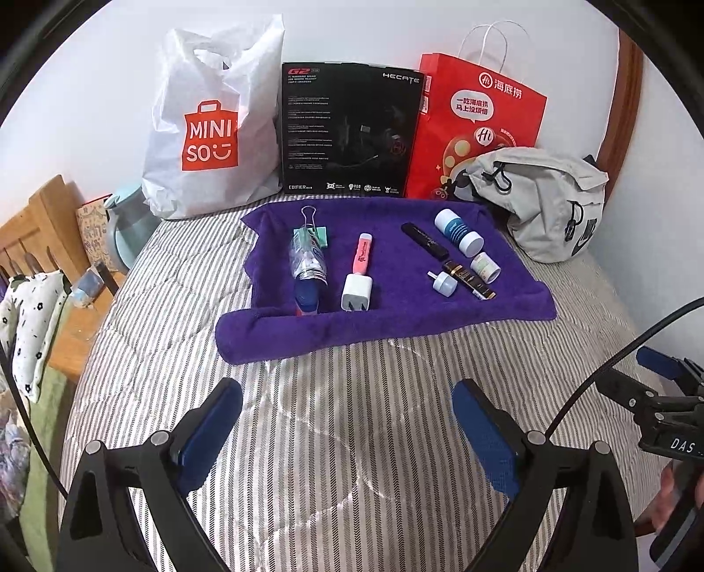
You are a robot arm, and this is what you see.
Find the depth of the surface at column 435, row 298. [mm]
roughly 297 mm

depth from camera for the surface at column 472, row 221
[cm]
roughly 38.8 cm

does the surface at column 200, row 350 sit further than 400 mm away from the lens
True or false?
false

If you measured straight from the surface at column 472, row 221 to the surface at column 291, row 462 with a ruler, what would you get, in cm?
roughly 41.0 cm

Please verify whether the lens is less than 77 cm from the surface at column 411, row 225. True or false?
true

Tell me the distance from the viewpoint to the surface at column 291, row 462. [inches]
roughly 7.2 in

